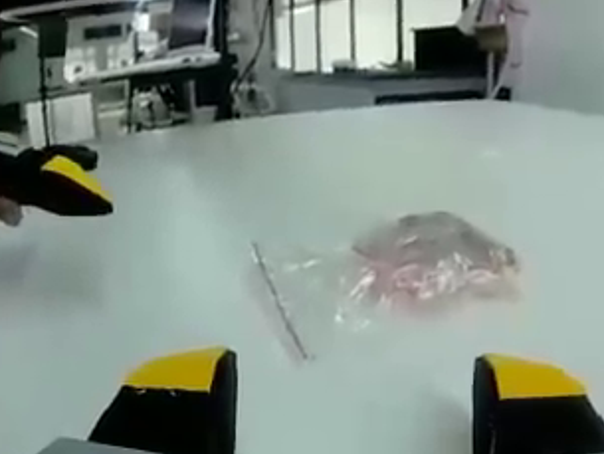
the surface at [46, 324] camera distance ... 18.4 cm
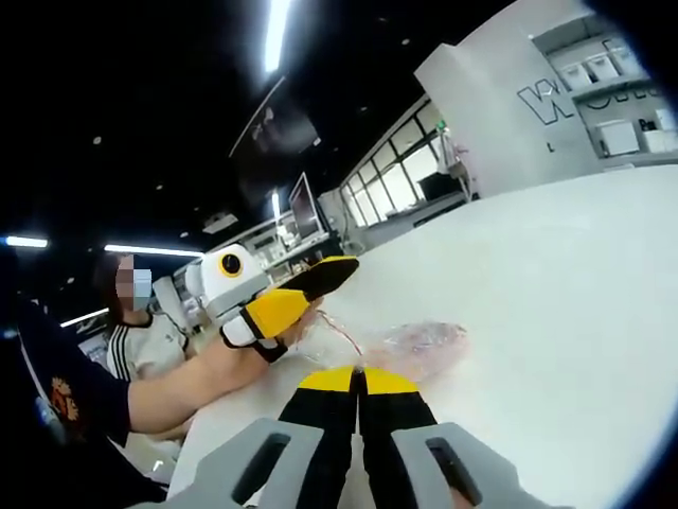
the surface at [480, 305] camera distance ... 18.5 cm
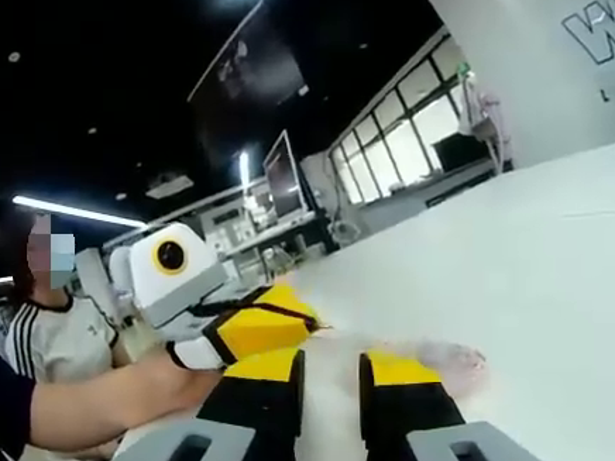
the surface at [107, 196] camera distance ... 399.5 cm
